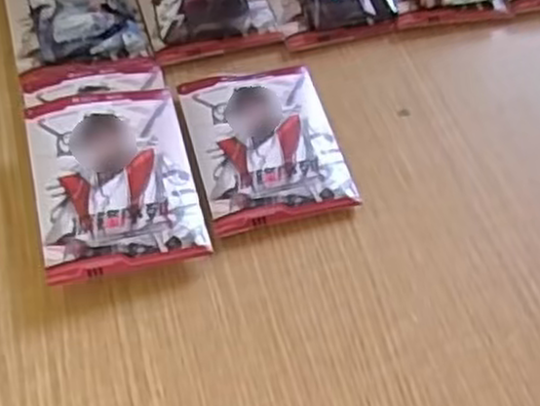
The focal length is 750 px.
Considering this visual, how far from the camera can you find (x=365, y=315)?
13.33 inches

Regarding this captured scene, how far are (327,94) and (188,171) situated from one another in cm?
9.7

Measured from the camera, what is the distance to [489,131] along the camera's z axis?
405 millimetres

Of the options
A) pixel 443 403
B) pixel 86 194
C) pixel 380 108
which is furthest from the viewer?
pixel 380 108

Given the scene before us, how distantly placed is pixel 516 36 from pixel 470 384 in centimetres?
23.6

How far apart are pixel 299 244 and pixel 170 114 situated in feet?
0.32

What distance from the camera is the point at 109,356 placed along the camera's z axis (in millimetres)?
336

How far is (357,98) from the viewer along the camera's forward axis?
0.42 m

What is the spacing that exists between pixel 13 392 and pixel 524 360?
223 millimetres

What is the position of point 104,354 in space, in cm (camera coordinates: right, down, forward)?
(-7.2, 6.7, 33.7)

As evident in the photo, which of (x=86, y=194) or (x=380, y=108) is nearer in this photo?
(x=86, y=194)

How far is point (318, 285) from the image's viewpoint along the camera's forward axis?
0.35 meters

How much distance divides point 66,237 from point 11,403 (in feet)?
0.25

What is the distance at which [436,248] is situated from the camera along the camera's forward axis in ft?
1.18

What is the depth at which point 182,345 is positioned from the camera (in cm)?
33.6

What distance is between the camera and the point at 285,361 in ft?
1.08

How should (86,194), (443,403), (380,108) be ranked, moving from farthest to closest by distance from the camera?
(380,108)
(86,194)
(443,403)

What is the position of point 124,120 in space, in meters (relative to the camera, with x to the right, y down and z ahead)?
(-0.071, -0.040, 0.391)

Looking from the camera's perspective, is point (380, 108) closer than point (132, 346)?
No

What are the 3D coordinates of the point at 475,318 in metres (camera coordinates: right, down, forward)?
(0.095, 0.053, 0.334)

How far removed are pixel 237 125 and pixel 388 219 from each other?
0.09 meters

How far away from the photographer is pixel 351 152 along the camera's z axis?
15.83 inches
